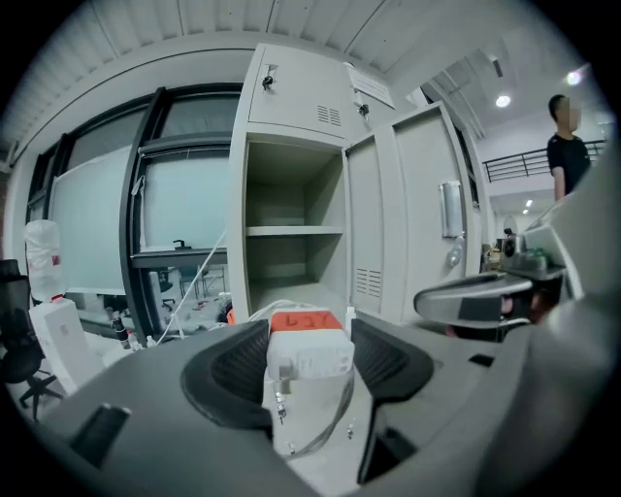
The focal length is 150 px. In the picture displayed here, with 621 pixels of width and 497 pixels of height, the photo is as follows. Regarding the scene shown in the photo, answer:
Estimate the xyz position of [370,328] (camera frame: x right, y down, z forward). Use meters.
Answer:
(0.035, 0.047, 0.075)

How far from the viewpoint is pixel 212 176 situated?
0.88 metres

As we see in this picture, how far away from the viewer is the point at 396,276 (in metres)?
0.26

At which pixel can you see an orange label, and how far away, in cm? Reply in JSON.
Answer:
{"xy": [307, 321], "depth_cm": 9.8}

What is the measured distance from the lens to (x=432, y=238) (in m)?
0.21

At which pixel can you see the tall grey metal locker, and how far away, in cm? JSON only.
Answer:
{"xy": [294, 230], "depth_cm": 36.2}

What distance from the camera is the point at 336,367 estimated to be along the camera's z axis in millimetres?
78

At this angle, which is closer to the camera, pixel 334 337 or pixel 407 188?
pixel 334 337

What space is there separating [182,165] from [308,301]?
1.25 metres

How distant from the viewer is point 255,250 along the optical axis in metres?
0.66

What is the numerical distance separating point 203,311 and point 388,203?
178.7 centimetres

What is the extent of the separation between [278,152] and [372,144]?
0.792ft

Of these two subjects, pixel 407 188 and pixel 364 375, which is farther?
pixel 407 188

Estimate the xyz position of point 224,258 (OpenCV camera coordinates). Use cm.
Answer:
(-56.2, 6.9, 88.2)

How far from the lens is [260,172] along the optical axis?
497 mm

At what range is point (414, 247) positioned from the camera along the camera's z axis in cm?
23.7

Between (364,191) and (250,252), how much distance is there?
54.9 cm

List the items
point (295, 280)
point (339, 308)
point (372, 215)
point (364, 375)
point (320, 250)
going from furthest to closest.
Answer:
1. point (295, 280)
2. point (320, 250)
3. point (339, 308)
4. point (372, 215)
5. point (364, 375)

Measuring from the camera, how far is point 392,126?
226 millimetres
